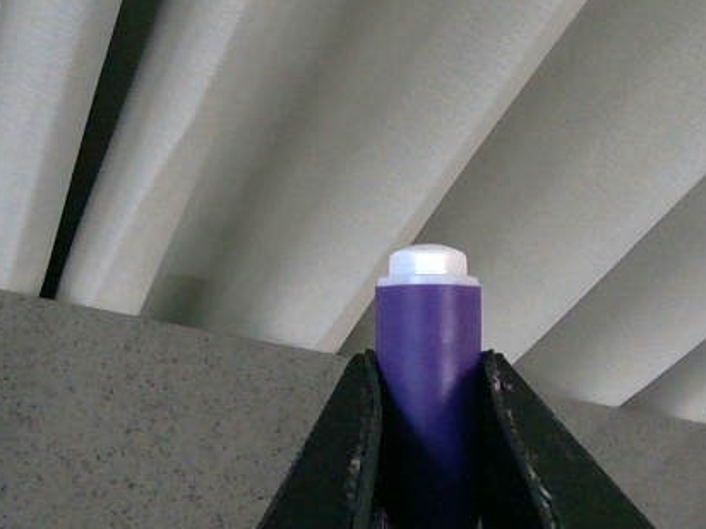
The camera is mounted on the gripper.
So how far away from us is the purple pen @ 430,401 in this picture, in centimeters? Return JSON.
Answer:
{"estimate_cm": 8.8}
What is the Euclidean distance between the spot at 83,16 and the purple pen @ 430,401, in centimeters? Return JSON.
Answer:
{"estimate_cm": 23.5}
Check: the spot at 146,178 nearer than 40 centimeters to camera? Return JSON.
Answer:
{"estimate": true}
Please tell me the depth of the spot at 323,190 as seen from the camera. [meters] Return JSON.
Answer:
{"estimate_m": 0.371}
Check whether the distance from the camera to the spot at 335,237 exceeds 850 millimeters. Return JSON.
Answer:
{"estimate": false}
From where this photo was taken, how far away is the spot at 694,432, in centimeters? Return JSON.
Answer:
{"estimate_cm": 60.1}
